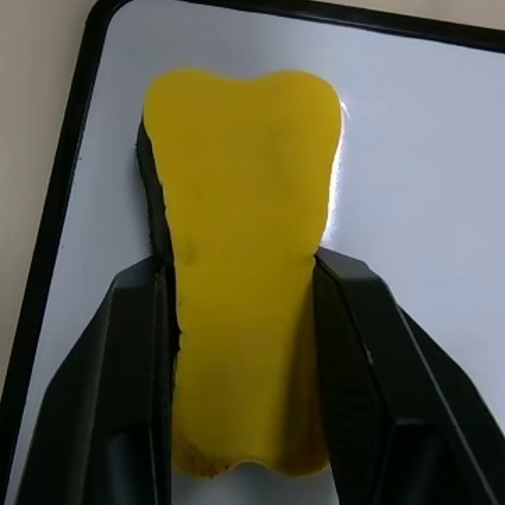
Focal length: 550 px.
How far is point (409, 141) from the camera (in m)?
0.113
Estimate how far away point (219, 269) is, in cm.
9.2
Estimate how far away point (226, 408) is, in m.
0.088
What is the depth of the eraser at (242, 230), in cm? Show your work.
Physical size ≈ 6.6 cm
Endpoints: (242, 80), (242, 463)
Apparent size = 463 − 80 = 383 px
Distance = focal length × physical size ÷ apparent size = 550 × 6.6 ÷ 383 = 9.5 cm
